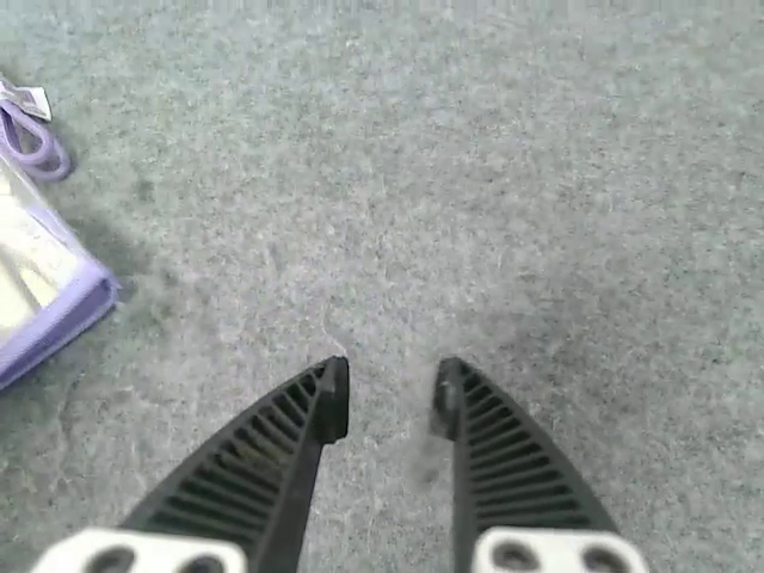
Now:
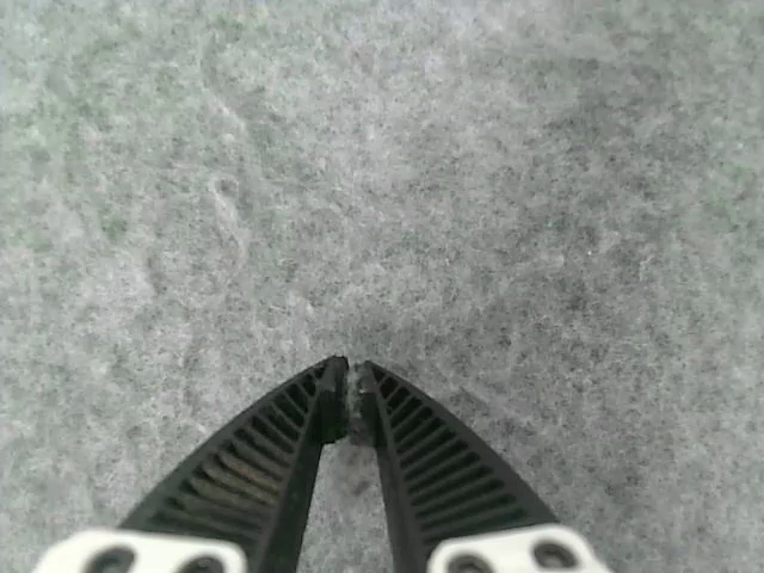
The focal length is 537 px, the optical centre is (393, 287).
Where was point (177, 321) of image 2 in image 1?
hidden
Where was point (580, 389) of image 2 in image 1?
hidden
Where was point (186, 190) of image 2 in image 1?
hidden
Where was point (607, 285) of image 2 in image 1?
hidden
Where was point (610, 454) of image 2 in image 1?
hidden
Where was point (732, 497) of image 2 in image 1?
out of view
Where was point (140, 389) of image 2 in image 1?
hidden
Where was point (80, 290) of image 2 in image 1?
hidden
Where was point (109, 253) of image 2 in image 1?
hidden
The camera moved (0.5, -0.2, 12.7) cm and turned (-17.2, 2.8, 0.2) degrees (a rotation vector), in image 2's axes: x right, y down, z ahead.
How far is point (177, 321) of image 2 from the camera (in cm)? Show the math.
In image 1: hidden, so can't triangulate
Estimated depth ≈ 14.2 cm
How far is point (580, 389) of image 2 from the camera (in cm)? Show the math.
In image 1: hidden, so can't triangulate
Estimated depth ≈ 14.0 cm
